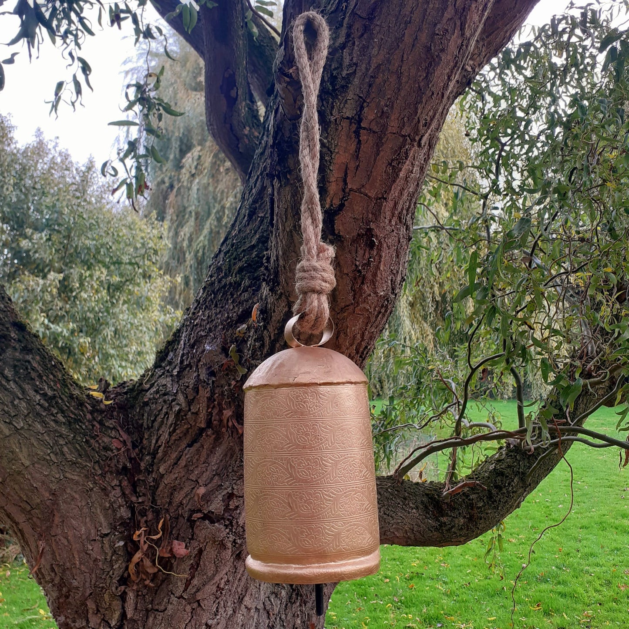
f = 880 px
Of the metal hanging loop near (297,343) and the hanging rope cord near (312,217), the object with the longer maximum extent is the hanging rope cord.
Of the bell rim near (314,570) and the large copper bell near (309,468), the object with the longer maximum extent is the large copper bell.
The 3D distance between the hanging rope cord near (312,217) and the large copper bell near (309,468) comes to 25 cm.
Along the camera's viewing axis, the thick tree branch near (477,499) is 142 cm out.
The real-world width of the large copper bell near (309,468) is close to 12 cm.
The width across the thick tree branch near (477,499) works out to 9 cm.
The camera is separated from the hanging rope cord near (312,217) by 88 cm.
